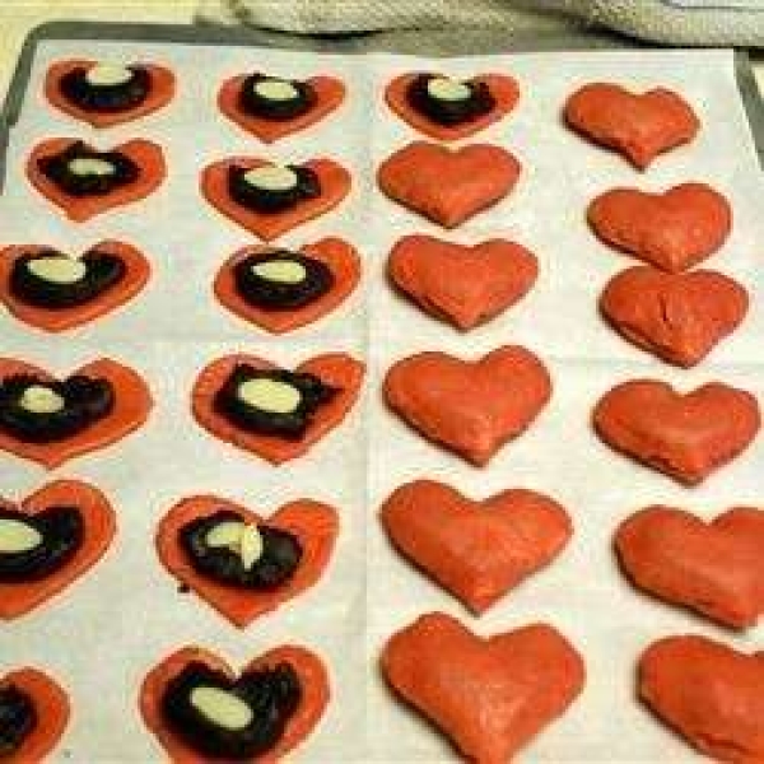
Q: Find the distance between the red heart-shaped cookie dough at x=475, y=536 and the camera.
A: 71.0cm
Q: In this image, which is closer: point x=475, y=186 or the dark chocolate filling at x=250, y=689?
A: the dark chocolate filling at x=250, y=689
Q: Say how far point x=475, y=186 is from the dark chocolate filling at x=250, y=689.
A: 24.4cm
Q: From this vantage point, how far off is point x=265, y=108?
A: 86.7cm
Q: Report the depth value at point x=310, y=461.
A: 75.2cm
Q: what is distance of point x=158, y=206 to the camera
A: 84.0cm
